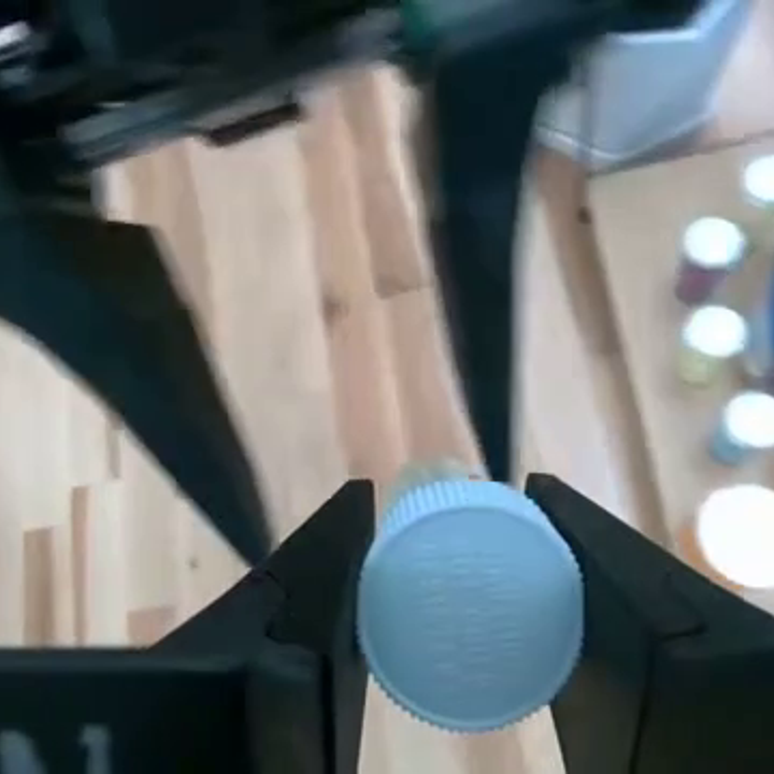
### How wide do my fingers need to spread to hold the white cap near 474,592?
2.5 cm

